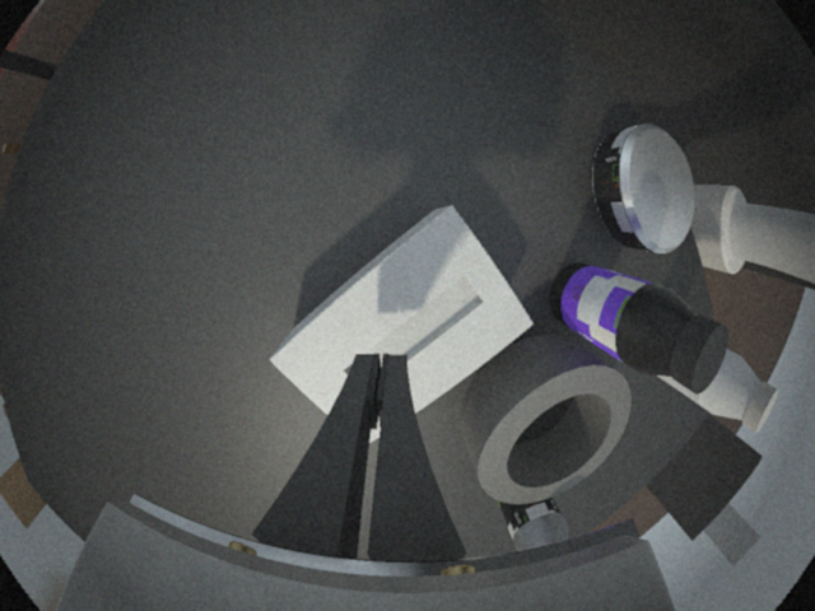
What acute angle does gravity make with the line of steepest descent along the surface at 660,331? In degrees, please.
21
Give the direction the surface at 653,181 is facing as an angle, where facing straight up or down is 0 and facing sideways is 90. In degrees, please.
0
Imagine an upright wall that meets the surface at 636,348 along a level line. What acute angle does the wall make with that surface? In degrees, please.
19
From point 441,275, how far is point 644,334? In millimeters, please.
92
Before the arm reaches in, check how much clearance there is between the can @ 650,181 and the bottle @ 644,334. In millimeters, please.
27
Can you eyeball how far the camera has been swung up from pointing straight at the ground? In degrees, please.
16
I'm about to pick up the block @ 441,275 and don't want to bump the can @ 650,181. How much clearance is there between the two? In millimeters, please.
88
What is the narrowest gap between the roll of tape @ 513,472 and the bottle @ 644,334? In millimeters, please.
8
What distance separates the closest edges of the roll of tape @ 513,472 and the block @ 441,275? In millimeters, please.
28
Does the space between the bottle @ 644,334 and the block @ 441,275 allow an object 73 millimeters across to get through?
nope
